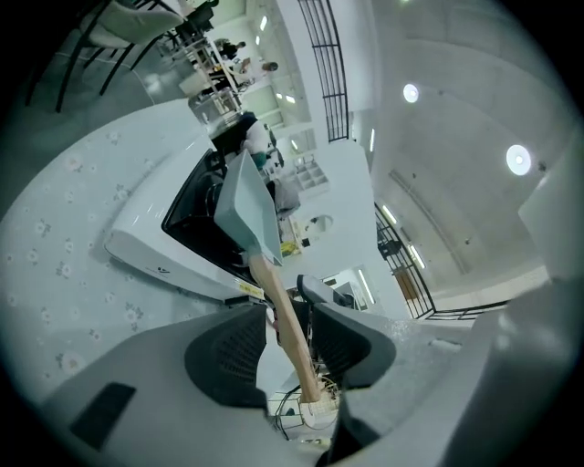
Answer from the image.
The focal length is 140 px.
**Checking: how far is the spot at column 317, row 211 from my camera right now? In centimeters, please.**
272.4 centimeters

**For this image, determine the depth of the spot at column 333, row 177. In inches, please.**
113.8 inches

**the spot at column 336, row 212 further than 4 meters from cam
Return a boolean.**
false

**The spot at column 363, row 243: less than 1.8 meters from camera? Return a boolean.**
false

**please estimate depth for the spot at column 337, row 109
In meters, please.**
2.760 meters

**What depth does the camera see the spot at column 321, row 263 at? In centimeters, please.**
242.2 centimeters

